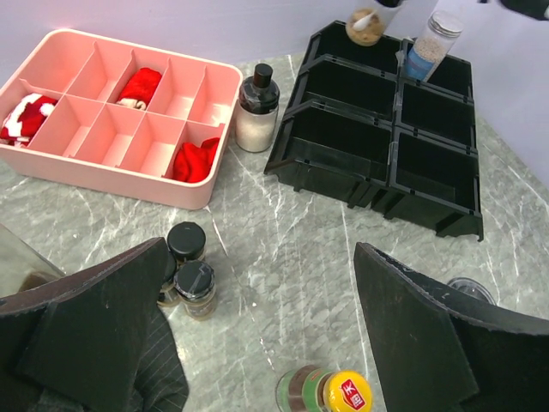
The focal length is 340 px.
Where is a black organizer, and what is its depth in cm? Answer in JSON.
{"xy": [395, 163], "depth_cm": 48.0}
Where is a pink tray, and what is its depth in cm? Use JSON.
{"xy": [111, 176], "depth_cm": 42.8}
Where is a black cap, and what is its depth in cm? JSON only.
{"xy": [256, 107], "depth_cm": 47.8}
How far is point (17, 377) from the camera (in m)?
0.064
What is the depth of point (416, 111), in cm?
61.4
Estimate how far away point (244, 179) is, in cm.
53.1
